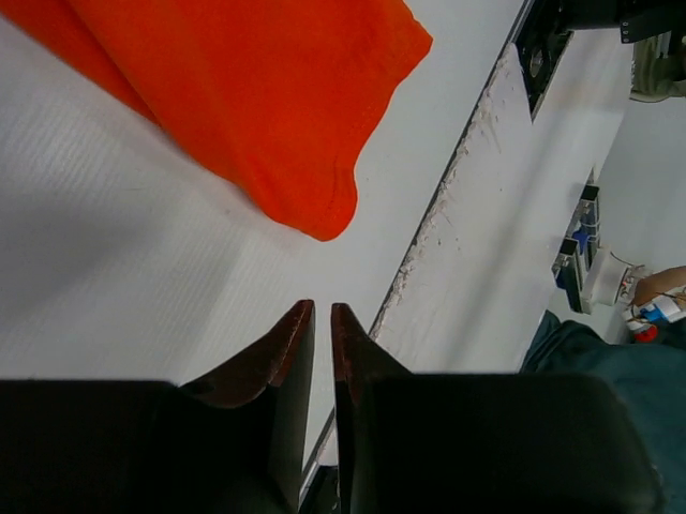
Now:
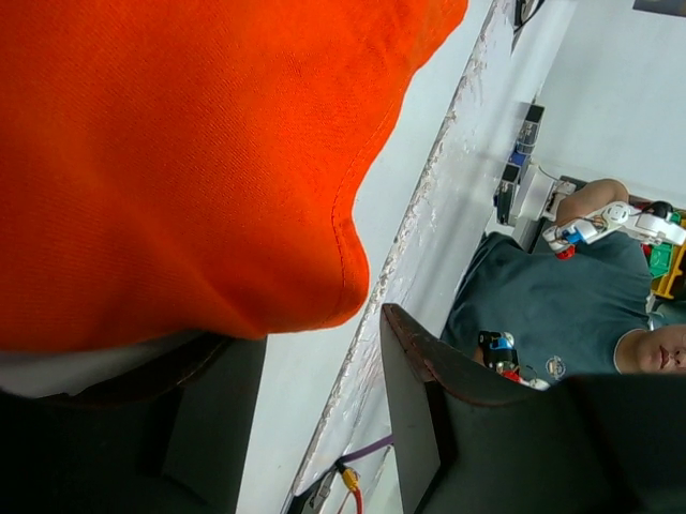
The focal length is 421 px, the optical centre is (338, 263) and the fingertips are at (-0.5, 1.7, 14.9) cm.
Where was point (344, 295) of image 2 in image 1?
[331, 212]
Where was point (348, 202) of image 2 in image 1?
[350, 159]
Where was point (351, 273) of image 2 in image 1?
[340, 200]
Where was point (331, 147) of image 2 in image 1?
[332, 112]
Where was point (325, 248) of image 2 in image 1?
[323, 174]
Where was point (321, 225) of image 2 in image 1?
[323, 160]
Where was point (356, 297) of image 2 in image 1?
[342, 216]
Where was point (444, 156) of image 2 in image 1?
[460, 183]
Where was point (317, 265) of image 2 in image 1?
[315, 181]
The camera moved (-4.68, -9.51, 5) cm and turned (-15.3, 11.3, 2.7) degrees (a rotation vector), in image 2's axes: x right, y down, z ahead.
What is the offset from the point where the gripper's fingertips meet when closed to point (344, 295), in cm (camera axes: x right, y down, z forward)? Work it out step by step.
Match in image 1: (331, 212)
Lens distortion: small
Corrected for the turn = (331, 212) rotated by (15.3, -11.3, -2.7) degrees = (237, 90)
Disparity in y = 90 − 295 = -205 px
Pixels from centre = 90 − 263 = -173 px
Depth = (focal length × move down − pixels from centre × move ahead) ÷ disparity = (421 × (-9.51) − (-173) × 5) ÷ (-205) = (-4003.71 − (-865)) ÷ (-205) = -3138.71 ÷ (-205) = 15.3 cm
Right of the camera = (x − centre x) × depth ÷ focal length = (344 − 338) × 15.3 ÷ 421 = 0.2 cm
Down from the camera = (y − centre y) × depth ÷ focal length = (295 − 263) × 15.3 ÷ 421 = 1.2 cm
Offset = (right, down, depth) − fingertips = (0.2, 1.2, 15.3) − (-0.5, 1.7, 14.9) = (0.7, -0.5, 0.4) cm
Would closing now pinch that exact spot? maybe
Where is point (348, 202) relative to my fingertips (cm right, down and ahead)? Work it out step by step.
Match in image 1: (350, 159)
Lens distortion: small
Corrected for the turn = (350, 159) rotated by (15.3, -11.3, -2.7) degrees = (254, 26)
Disparity in y = 26 − 202 = -176 px
Pixels from centre = 26 − 263 = -237 px
Depth = (focal length × move down − pixels from centre × move ahead) ÷ disparity = (421 × (-9.51) − (-237) × 5) ÷ (-176) = (-4003.71 − (-1185)) ÷ (-176) = -2818.71 ÷ (-176) = 16.0 cm
Right of the camera = (x − centre x) × depth ÷ focal length = (348 − 338) × 16.0 ÷ 421 = 0.4 cm
Down from the camera = (y − centre y) × depth ÷ focal length = (202 − 263) × 16.0 ÷ 421 = -2.3 cm
Offset = (right, down, depth) − fingertips = (0.4, -2.3, 16.0) − (-0.5, 1.7, 14.9) = (0.9, -4.0, 1.1) cm
Would closing now pinch that exact spot? no
